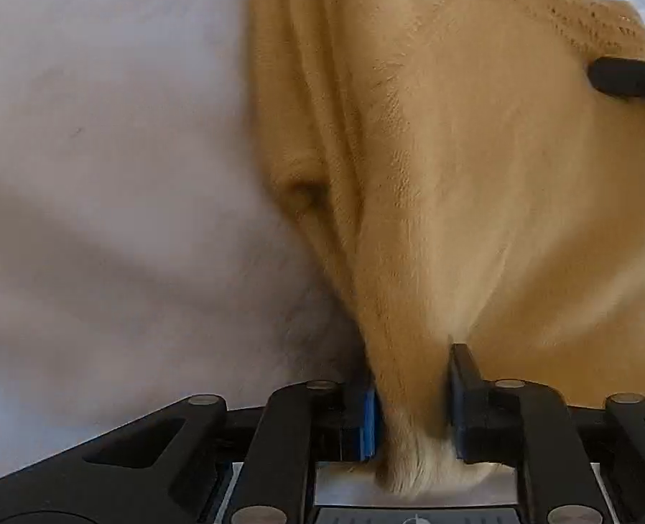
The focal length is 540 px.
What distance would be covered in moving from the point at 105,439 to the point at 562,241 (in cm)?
14.4

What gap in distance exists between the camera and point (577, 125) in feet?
0.628

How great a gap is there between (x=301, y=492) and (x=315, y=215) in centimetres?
9.0

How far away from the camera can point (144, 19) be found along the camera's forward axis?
14.1cm

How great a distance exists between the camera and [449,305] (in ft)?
0.446

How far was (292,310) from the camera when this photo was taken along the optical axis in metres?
0.141

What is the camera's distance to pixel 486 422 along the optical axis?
9.5 centimetres

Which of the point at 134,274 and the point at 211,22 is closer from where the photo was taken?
the point at 134,274

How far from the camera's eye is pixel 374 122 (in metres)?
0.138

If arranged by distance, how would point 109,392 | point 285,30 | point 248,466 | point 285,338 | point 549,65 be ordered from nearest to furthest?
point 248,466, point 109,392, point 285,338, point 285,30, point 549,65

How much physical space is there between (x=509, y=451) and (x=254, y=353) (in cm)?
6.7

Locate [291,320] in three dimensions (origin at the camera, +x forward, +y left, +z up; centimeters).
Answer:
(14.1, 0.8, -1.5)

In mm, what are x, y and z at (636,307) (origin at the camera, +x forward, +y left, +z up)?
(163, -108, -17)

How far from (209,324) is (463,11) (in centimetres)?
14.4

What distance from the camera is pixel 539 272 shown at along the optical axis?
15.5 cm

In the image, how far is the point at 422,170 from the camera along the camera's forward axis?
13.8 cm

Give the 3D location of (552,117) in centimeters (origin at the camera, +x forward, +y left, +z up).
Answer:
(18.5, -8.6, 5.5)

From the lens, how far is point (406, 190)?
0.134m

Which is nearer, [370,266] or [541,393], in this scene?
[541,393]

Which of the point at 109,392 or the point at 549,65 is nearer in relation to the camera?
the point at 109,392

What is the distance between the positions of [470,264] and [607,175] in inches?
3.47

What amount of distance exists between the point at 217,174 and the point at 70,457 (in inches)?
3.39

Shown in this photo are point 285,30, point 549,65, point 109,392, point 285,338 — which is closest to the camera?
point 109,392
